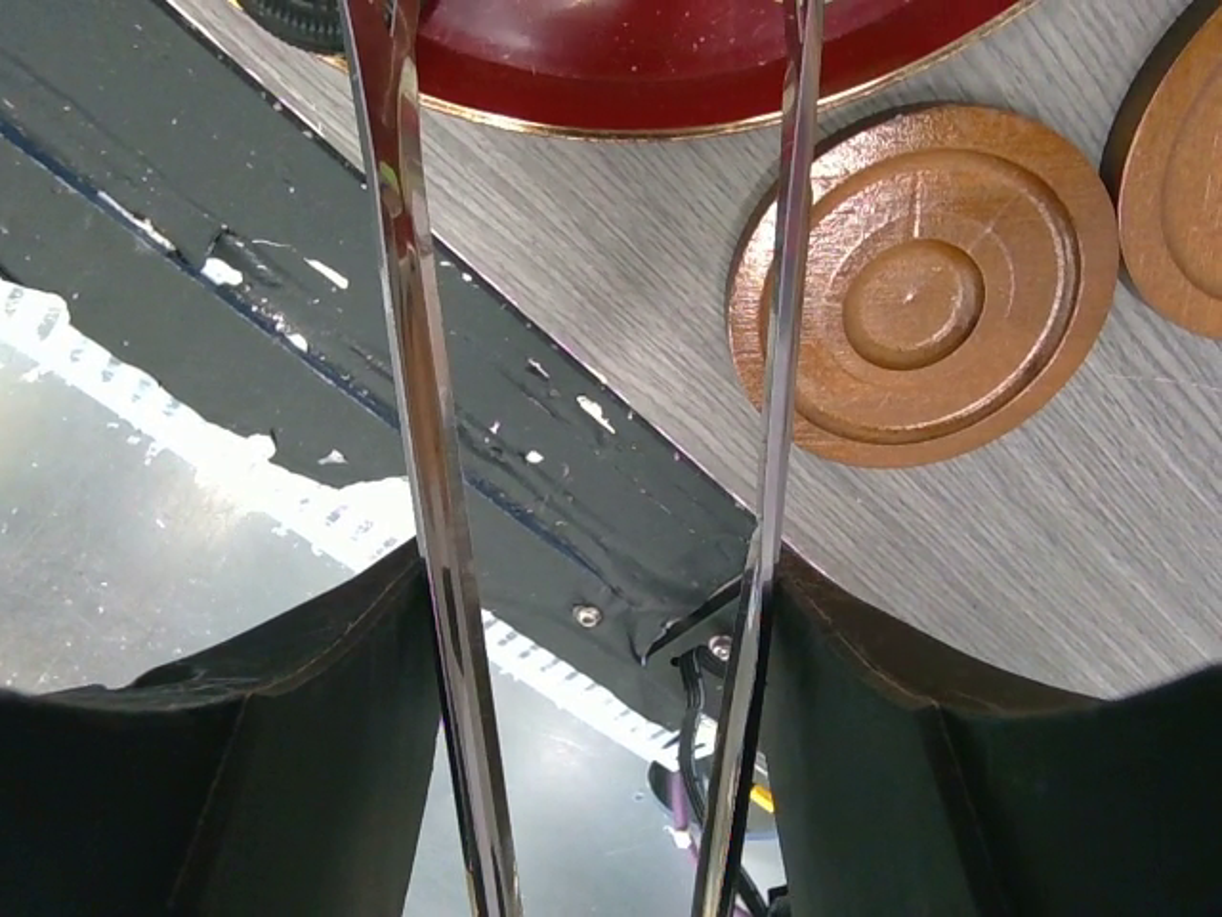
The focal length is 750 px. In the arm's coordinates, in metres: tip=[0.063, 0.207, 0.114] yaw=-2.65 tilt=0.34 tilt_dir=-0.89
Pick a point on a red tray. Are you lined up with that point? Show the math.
Red tray: at (587, 67)
Where the gripper would land: (627, 345)
Offset right in the image ≈ -0.011 m
Offset up in the image ≈ 0.079 m
Image right, in the arm's axes = (cos(yaw), sin(yaw)) = (cos(-2.65), sin(-2.65)) = (-0.882, -0.472)
Image up, in the arm's axes = (-sin(yaw), cos(yaw)) = (0.472, -0.882)
Move = offset right × image right + offset up × image up = -0.011 × (-0.882, -0.472) + 0.079 × (0.472, -0.882) = (0.047, -0.064) m
New position = tip + move = (0.063, 0.207) + (0.047, -0.064) = (0.110, 0.143) m
Distance to move = √(0.047² + (-0.064)²) = 0.079 m
Lined up (within 0.02 m)? 0.079 ≥ 0.02, so no
